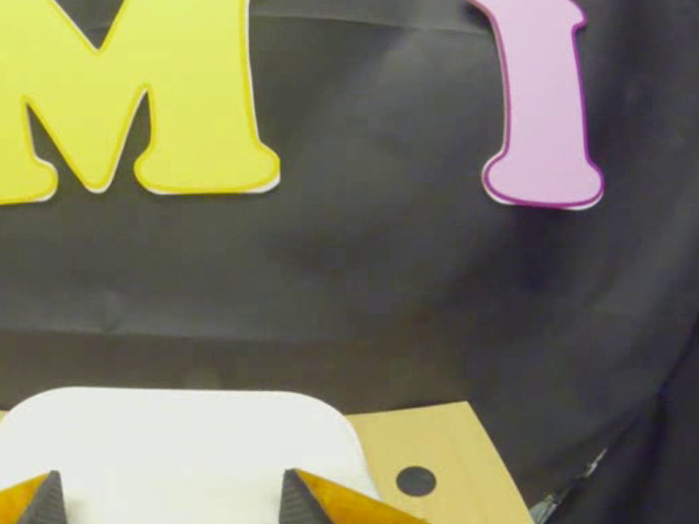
- I want to know how far the spot at pixel (157, 489) is from the camera. Answer in meters. Return JSON.
- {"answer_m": 0.162}
- I want to know how far the spot at pixel (364, 177) is from the camera. Answer in meters. Return JSON.
- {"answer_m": 0.439}
- I want to know how far the spot at pixel (60, 226) is from the camera. Answer in meters. Return JSON.
- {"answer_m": 0.399}
- I want to know how far the spot at pixel (132, 305) is from the camera. Answer in meters. Return JSON.
- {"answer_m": 0.445}
- I want to know how far the spot at pixel (116, 207) is from the camera. Answer in meters. Return JSON.
- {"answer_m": 0.407}
- I want to know how far the spot at pixel (385, 257) is from the camera. Answer in meters. Return JSON.
- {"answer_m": 0.474}
